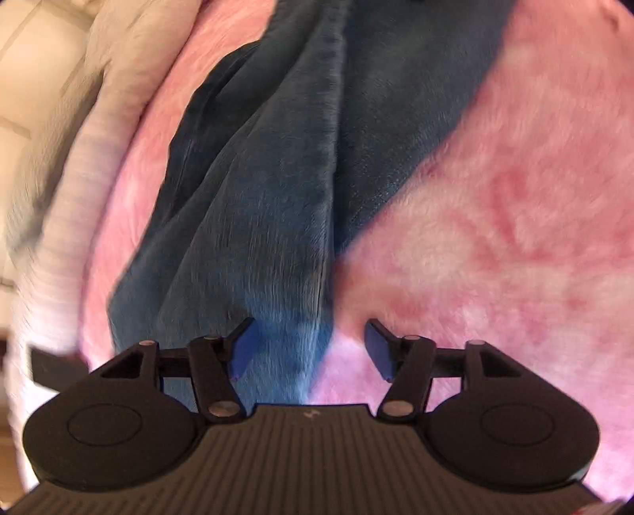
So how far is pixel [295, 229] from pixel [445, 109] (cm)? About 10.1 cm.
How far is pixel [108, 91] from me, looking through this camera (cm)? About 38.4 cm.
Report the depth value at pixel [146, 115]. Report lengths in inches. About 16.4 in.
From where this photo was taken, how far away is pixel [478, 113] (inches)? About 5.0 in.
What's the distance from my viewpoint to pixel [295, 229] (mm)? About 143 mm.
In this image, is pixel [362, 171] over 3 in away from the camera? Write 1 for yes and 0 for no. 1
